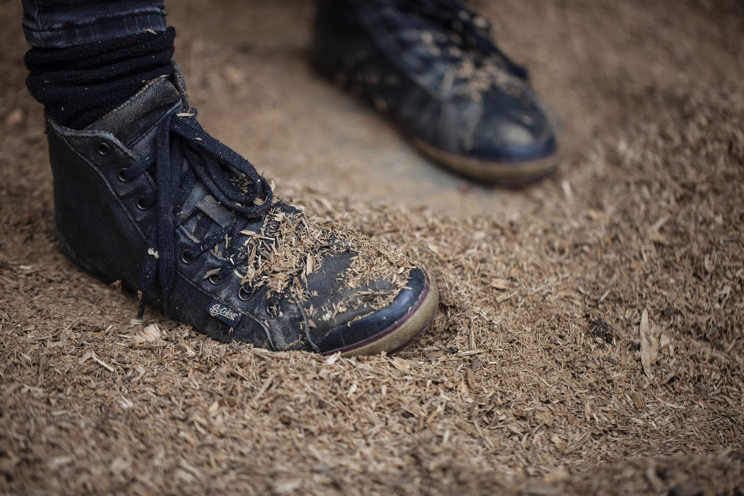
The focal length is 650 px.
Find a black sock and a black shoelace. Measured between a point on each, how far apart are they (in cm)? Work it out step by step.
Black sock: at (97, 75), depth ≈ 35.1 cm
Black shoelace: at (181, 186), depth ≈ 37.1 cm
Offset in the image plane ≈ 7.0 cm
Depth offset = 37.1 − 35.1 = 2.0 cm
Total distance = √(offset in the image plane² + depth offset²) = √(7.0² + 2.0²) = 7.3 cm
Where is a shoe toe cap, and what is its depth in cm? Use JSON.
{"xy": [388, 321], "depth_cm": 35.6}
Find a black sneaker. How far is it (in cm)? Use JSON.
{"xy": [223, 236], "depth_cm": 36.8}
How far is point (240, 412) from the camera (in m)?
0.331
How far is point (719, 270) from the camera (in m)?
0.425
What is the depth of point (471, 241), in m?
0.453
